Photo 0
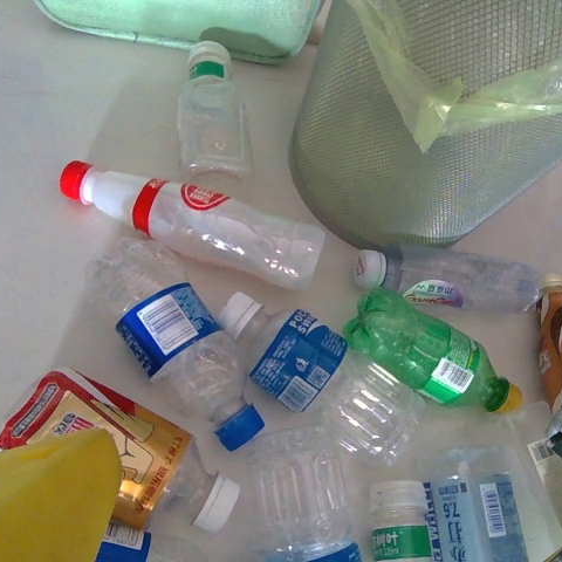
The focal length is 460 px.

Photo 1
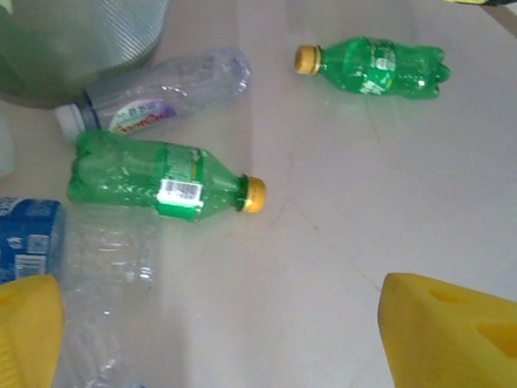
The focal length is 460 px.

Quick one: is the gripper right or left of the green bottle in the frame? Right
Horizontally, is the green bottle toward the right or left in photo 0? Right
